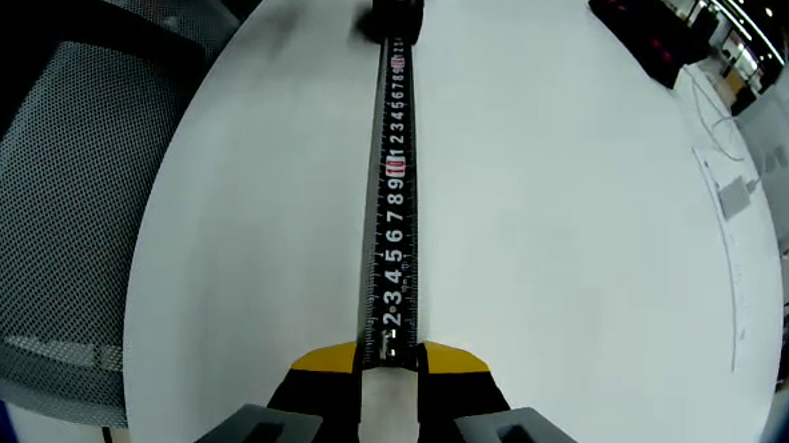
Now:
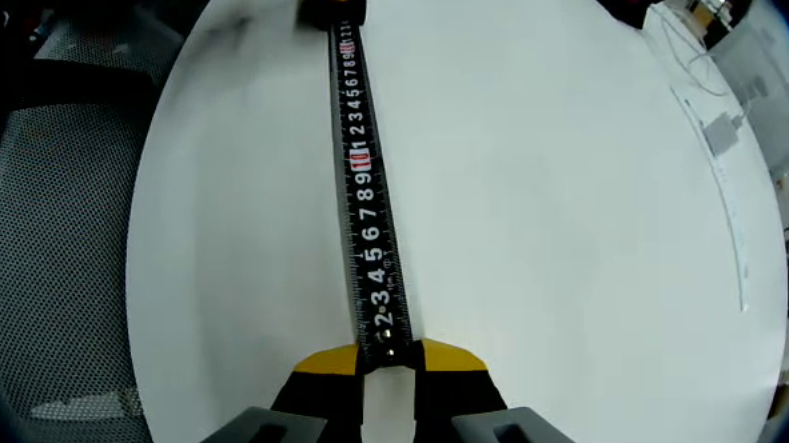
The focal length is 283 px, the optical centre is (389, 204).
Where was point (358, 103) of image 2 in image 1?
[401, 115]
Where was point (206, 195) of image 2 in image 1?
[237, 172]
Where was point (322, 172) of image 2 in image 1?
[356, 174]
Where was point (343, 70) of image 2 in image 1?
[391, 82]
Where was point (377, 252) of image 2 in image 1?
[397, 254]
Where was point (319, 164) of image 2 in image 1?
[355, 166]
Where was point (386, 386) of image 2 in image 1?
[378, 389]
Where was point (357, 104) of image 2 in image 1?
[400, 116]
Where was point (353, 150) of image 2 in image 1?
[390, 156]
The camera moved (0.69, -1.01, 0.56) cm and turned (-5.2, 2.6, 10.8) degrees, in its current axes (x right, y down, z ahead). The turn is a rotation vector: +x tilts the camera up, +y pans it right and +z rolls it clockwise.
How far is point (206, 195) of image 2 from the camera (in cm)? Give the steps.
In image 1: (237, 172)
Lens distortion: too large to triangulate
Estimated depth ≈ 15.8 cm
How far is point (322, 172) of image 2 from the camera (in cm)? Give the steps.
In image 1: (356, 174)
Lens distortion: small
Corrected for the turn = (356, 174) rotated by (5.2, -2.6, -10.8) degrees = (335, 156)
Parallax in y = 156 - 172 = -16 px
Pixels from centre = 156 - 204 = -48 px
Depth = (focal length × move down - pixels from centre × move ahead) / parallax = (283 × (-1.01) - (-48) × 0.56) / (-16) = (-285.83 - (-26.88)) / (-16) = -258.95 / (-16) = 16.2 cm
